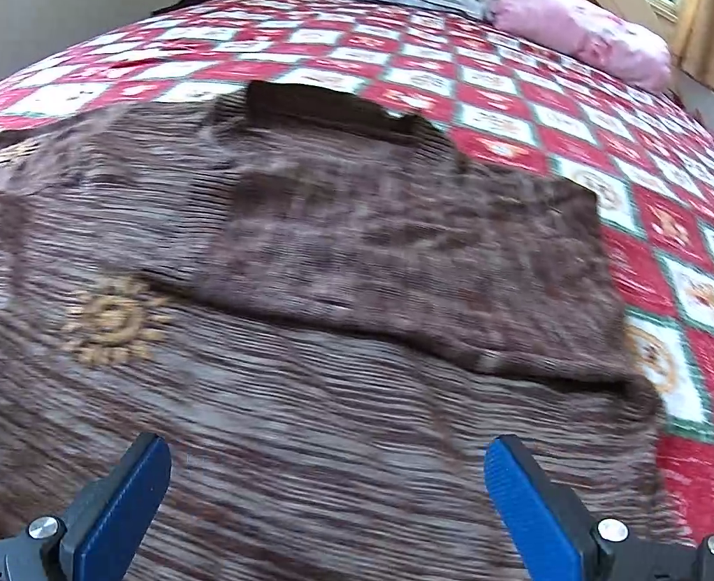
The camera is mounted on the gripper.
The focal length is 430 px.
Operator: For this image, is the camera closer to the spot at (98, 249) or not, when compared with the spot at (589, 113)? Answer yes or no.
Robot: yes
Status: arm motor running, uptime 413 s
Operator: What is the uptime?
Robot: 413 s
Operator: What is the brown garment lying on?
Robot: The brown garment is lying on a bed with a checkered cover.
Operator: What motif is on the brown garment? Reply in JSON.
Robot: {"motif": "sun with a spiral center"}
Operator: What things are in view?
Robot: A brown garment, a red and white checkered bed cover, a pink floral item that looks like a pillow, and two blue-padded gripper fingers are in view.
